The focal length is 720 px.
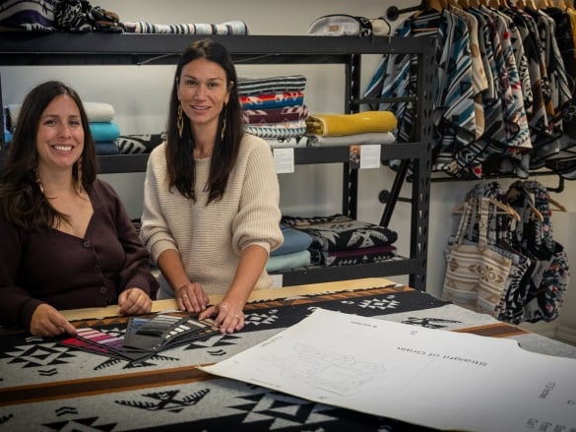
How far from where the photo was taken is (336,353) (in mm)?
1031

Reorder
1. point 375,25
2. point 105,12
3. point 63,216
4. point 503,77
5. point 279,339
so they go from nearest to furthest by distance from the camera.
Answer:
point 279,339
point 63,216
point 105,12
point 375,25
point 503,77

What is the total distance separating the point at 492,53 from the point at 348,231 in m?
0.96

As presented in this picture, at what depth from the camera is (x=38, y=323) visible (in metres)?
1.17

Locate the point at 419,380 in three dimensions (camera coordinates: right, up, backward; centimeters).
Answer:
(17, -21, -93)

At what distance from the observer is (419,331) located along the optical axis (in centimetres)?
114

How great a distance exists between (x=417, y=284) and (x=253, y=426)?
187 cm

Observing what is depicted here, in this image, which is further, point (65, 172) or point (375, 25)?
point (375, 25)

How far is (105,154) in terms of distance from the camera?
80.8 inches

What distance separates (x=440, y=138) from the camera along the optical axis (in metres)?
2.85

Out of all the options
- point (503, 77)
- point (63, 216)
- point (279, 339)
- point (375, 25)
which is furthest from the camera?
point (503, 77)

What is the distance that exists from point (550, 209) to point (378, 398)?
2803mm

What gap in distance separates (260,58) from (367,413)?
1.94 m

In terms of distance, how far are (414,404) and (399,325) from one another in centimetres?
31

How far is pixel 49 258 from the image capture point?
4.75 ft

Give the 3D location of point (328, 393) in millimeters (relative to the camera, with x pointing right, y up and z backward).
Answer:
(50, -222, -897)

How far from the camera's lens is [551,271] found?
3.21 m

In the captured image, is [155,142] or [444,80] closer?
[155,142]

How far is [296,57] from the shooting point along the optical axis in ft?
9.03

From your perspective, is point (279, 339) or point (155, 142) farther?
point (155, 142)

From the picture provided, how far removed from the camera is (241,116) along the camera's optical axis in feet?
5.87

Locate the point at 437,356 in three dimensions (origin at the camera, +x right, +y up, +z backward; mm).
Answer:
(212, -200, -1020)

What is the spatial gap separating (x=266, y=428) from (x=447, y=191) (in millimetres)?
2708
